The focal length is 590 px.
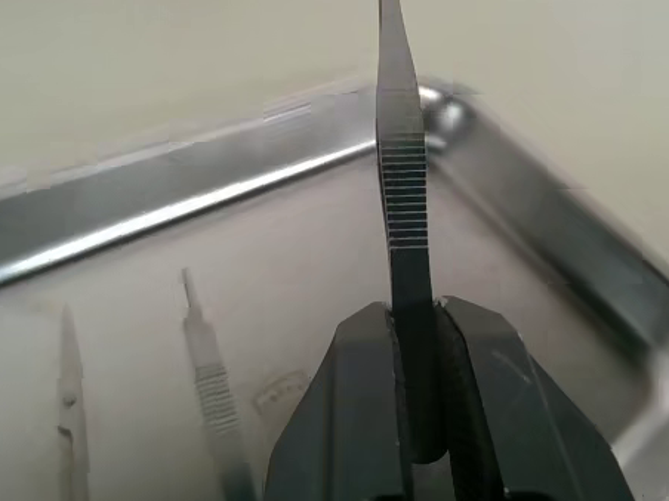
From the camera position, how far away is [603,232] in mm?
242

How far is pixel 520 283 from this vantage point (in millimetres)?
245

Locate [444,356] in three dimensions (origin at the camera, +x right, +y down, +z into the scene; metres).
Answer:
(0.016, 0.015, 0.083)

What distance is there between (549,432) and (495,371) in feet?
0.033

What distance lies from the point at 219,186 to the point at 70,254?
63mm

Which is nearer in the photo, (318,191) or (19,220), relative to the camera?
(19,220)

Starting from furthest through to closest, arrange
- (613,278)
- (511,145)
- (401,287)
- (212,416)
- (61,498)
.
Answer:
(511,145)
(613,278)
(212,416)
(61,498)
(401,287)

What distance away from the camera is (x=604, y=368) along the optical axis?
0.720 feet

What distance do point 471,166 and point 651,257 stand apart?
3.66 inches

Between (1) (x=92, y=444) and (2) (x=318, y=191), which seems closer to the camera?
(1) (x=92, y=444)

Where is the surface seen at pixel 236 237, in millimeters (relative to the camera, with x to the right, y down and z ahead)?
(-39, -5, 236)

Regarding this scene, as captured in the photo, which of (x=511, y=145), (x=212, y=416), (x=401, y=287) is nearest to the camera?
(x=401, y=287)

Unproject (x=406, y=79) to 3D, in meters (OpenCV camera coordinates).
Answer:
(0.013, -0.032, 0.108)

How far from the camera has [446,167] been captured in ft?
0.947

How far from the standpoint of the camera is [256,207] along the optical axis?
249mm

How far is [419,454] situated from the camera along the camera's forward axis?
0.276ft

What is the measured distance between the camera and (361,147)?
28.5 cm

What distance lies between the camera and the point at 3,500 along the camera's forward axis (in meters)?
0.158

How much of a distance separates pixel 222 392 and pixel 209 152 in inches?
3.94

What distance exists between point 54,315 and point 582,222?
210 millimetres

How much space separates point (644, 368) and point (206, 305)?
0.169m

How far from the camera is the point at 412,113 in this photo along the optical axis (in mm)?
101

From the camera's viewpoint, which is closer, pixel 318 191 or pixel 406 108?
pixel 406 108
